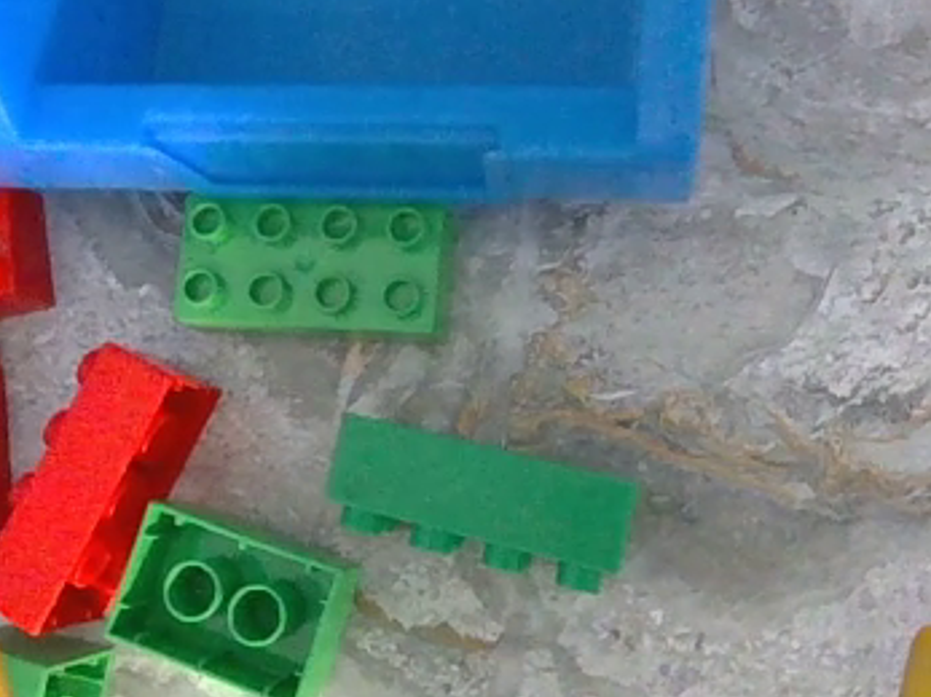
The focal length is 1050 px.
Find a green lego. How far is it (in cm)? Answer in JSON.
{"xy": [452, 489], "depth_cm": 21.8}
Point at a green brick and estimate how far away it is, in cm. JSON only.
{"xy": [266, 264], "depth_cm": 24.6}
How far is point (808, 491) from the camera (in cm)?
23.6
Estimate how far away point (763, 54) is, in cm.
25.7
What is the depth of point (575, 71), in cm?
26.1
